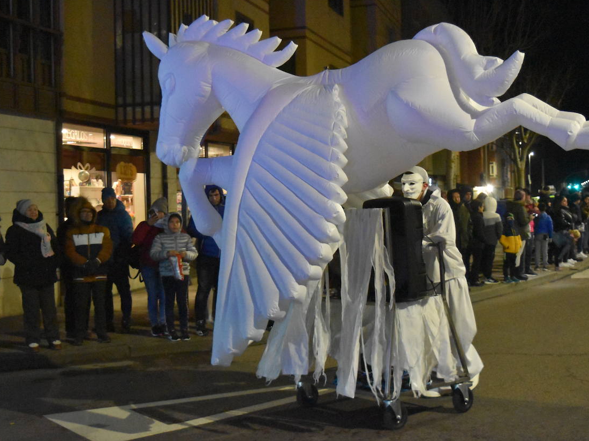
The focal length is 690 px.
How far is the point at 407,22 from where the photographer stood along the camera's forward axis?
2663 centimetres

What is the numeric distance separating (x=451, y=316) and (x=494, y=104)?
168cm

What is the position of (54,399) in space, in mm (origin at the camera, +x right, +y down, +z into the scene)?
(-2085, 1557, 6066)

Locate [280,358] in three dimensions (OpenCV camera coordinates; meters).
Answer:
(-0.10, 0.98, 4.92)

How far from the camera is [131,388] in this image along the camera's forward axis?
6353 millimetres

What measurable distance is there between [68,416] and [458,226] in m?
8.20

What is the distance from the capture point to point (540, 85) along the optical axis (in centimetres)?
2651

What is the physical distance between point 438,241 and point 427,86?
1543mm

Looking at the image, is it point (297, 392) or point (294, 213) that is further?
point (297, 392)

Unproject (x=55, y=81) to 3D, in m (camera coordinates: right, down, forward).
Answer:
(-3.70, -2.15, 10.74)

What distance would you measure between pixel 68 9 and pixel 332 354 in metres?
8.47

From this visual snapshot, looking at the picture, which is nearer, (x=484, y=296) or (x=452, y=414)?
(x=452, y=414)

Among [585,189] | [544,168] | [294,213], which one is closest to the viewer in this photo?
[294,213]

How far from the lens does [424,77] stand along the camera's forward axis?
13.7ft

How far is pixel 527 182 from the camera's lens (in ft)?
181

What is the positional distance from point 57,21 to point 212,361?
8328 mm

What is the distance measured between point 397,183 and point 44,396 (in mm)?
3672

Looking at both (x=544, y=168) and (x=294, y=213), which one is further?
(x=544, y=168)

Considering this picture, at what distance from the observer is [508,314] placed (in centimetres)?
973

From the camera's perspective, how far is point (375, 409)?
539cm

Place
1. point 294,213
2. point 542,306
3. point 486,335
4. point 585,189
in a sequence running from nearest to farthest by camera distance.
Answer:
point 294,213, point 486,335, point 542,306, point 585,189

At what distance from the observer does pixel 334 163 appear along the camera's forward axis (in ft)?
13.2

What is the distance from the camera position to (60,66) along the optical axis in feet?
35.6
